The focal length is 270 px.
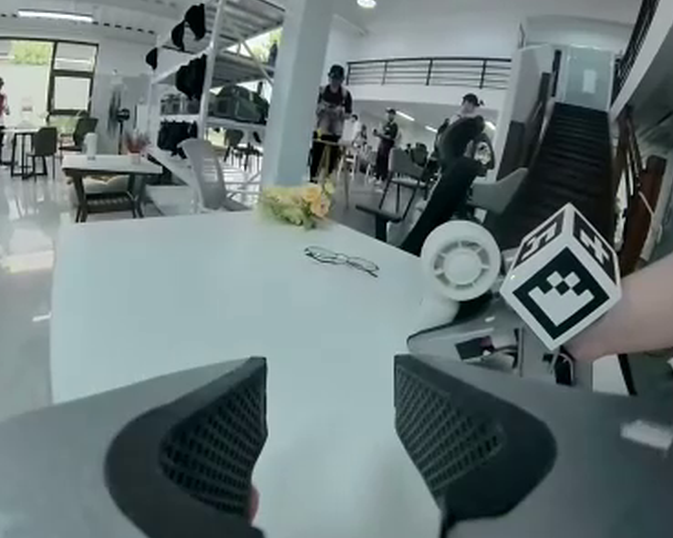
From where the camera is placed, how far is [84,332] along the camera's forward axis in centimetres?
21.6

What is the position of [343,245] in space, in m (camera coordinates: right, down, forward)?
(0.016, -0.050, 0.584)

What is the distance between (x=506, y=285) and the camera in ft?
0.594

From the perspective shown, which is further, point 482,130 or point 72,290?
point 482,130

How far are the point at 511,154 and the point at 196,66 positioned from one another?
9.150 feet

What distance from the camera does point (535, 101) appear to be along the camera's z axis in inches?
119.34

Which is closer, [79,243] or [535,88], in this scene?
[79,243]

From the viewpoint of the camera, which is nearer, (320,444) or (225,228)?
(320,444)

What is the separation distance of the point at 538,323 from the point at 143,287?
1.343 ft

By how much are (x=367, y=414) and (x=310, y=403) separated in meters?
0.049

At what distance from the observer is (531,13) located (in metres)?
3.766

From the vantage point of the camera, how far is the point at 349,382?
26.0 cm

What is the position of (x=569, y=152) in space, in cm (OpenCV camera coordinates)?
(372.6, -169.5, 336.7)

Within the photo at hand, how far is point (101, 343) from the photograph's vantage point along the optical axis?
215mm

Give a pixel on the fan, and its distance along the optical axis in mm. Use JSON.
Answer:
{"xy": [462, 261], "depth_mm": 238}

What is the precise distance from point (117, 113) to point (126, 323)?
167.70 inches

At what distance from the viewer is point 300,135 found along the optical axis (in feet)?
5.454

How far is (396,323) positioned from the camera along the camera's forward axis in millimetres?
362
